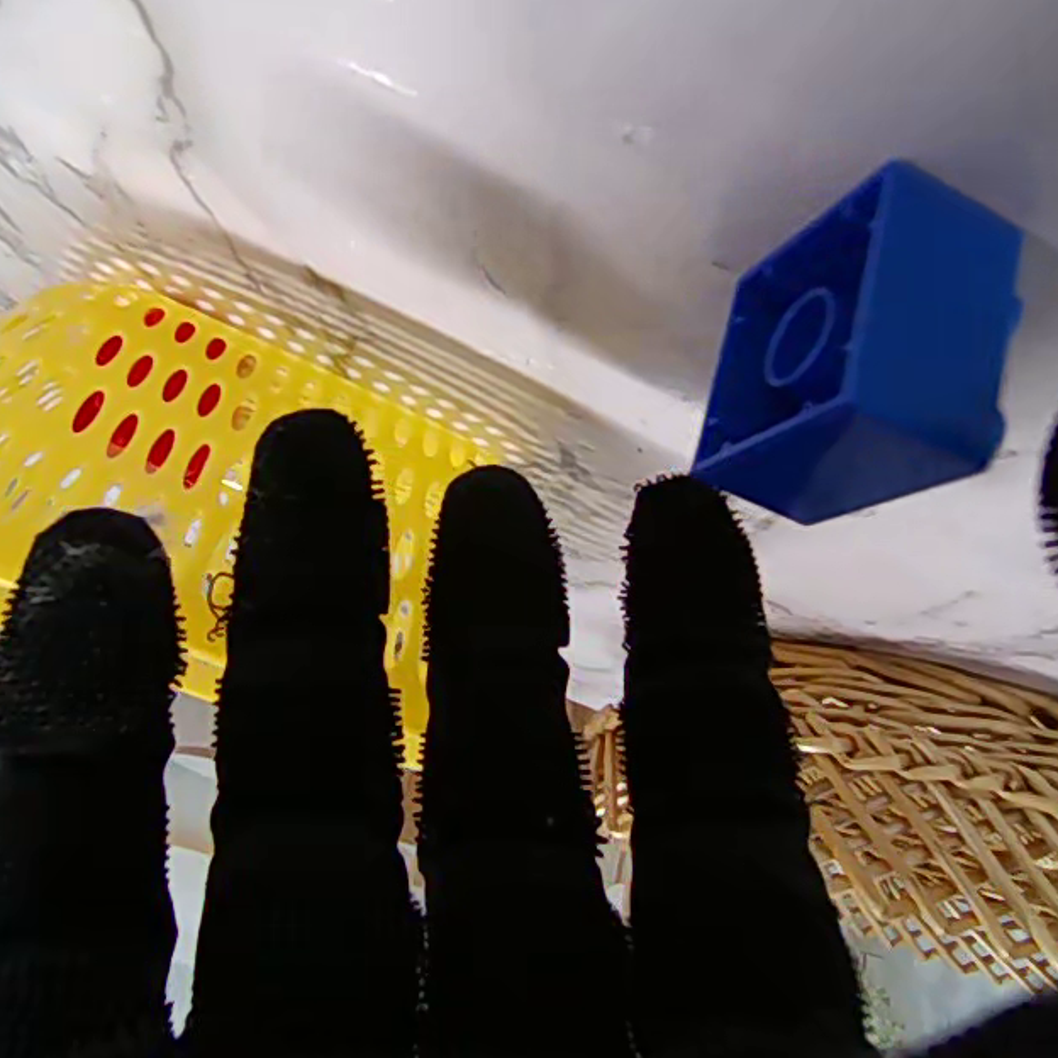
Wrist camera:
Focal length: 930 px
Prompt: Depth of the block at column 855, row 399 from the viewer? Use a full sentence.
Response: Looking through the camera, the block at column 855, row 399 is about 96 mm away.

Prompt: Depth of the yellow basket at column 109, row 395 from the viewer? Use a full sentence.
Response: Looking through the camera, the yellow basket at column 109, row 395 is about 166 mm away.

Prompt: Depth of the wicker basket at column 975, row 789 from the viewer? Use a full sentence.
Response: Looking through the camera, the wicker basket at column 975, row 789 is about 232 mm away.

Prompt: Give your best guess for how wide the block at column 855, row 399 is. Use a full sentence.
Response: The physical width of the block at column 855, row 399 comes out to 36 mm.

